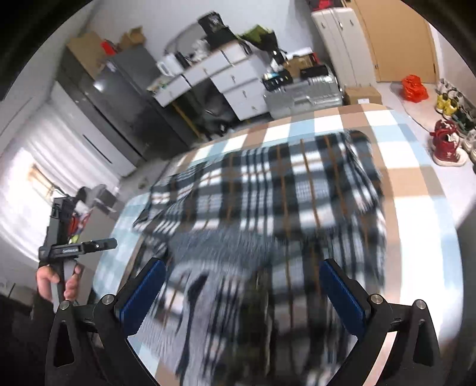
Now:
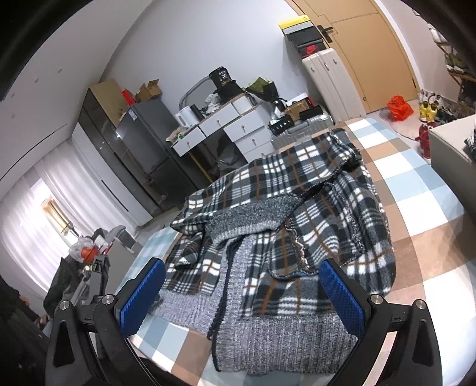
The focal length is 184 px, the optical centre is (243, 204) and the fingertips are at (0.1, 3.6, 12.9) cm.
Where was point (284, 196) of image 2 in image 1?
[261, 236]
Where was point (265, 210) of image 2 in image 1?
[235, 248]
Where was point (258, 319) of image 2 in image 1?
out of view
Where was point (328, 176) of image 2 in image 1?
[330, 226]
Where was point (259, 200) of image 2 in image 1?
[230, 226]
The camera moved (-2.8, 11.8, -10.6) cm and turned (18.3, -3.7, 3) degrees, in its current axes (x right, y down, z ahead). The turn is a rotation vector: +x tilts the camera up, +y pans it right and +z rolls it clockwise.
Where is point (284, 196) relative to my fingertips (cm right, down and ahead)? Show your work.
In image 1: (261, 236)
Lens distortion: small
With the camera's turn undone = (261, 236) rotated by (-18.3, 3.7, -3) degrees = (280, 302)
Parallax in y = 302 - 196 = 106 px
Pixels from centre = 302 - 204 = 98 px
Depth = (focal length * move down - pixels from centre * move ahead) / parallax = (184 * 11.8 - 98 * (-10.6)) / 106 = (2171.2 - (-1038.8)) / 106 = 3210 / 106 = 30.3 cm
Right of the camera = (x - centre x) * depth / focal length = (284 - 243) * 30.3 / 184 = 6.8 cm
Down from the camera = (y - centre y) * depth / focal length = (196 - 204) * 30.3 / 184 = -1.3 cm
From the fingertips = (right, down, depth) - fingertips = (6.8, -1.3, 30.3) - (0.1, 3.6, 12.9) = (6.7, -4.9, 17.4) cm
Between the fingers? no
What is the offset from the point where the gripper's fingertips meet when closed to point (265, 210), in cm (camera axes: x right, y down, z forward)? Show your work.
In image 1: (235, 248)
Lens distortion: small
With the camera's turn undone = (235, 248) rotated by (-18.3, 3.7, -3) degrees = (251, 318)
Parallax in y = 318 - 210 = 108 px
Pixels from centre = 318 - 204 = 114 px
Depth = (focal length * move down - pixels from centre * move ahead) / parallax = (184 * 11.8 - 114 * (-10.6)) / 108 = (2171.2 - (-1208.4)) / 108 = 3379.6 / 108 = 31.3 cm
Right of the camera = (x - centre x) * depth / focal length = (265 - 243) * 31.3 / 184 = 3.7 cm
Down from the camera = (y - centre y) * depth / focal length = (210 - 204) * 31.3 / 184 = 1.0 cm
From the fingertips = (right, down, depth) - fingertips = (3.7, 1.0, 31.3) - (0.1, 3.6, 12.9) = (3.6, -2.6, 18.4) cm
Between the fingers? no
